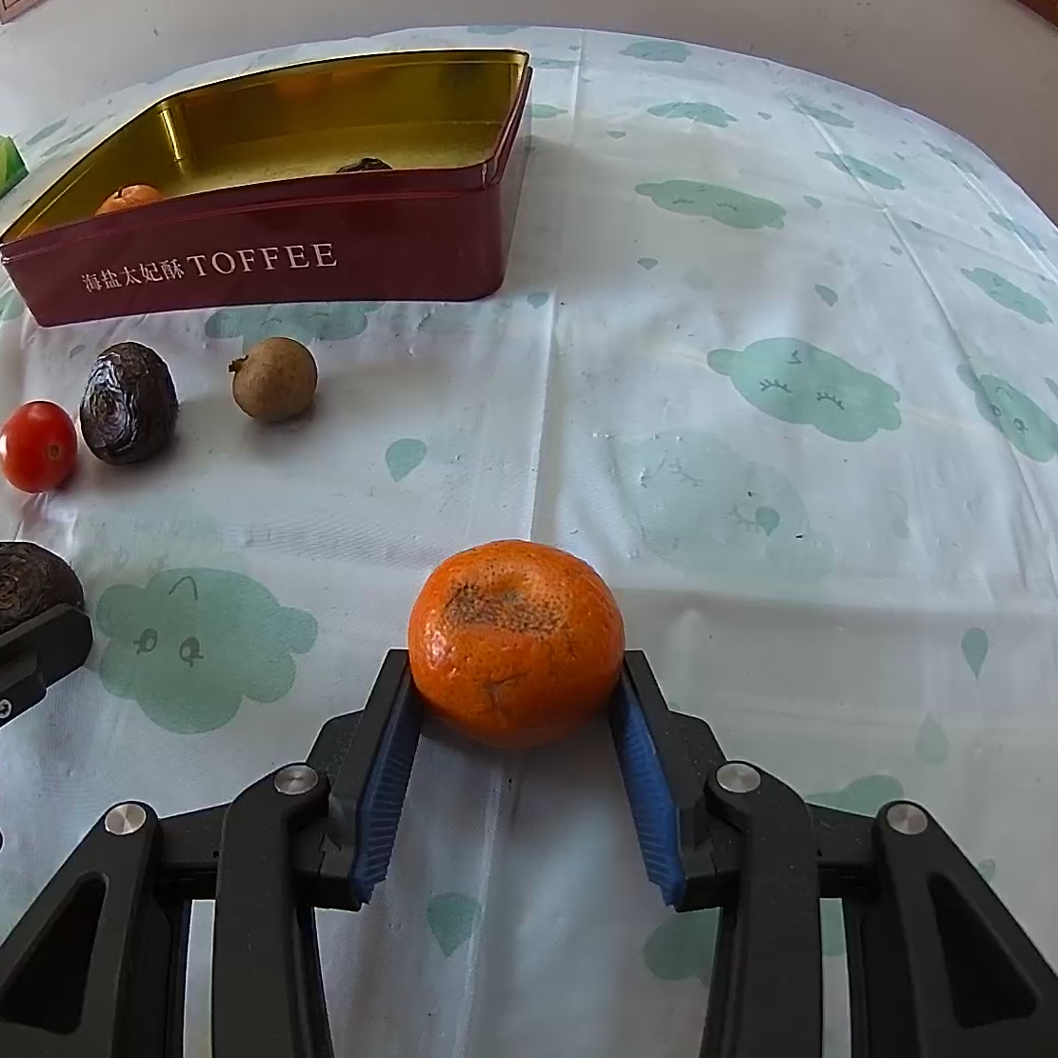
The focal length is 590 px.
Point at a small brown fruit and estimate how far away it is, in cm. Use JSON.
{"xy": [270, 377], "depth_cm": 15.1}
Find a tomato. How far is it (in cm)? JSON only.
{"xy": [38, 442], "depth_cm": 14.1}
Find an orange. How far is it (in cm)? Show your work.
Pixel: (514, 635)
Edges: (419, 595), (611, 691)
Apparent size = √((611 − 419)² + (691 − 595)²) = 215 px
True size ≈ 3.9 cm
Distance from the camera = focal length × true size / apparent size = 590 × 3.9 / 215 = 10.7 cm
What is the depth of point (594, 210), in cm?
22.9
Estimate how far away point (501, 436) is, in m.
0.16
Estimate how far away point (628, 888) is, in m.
0.10
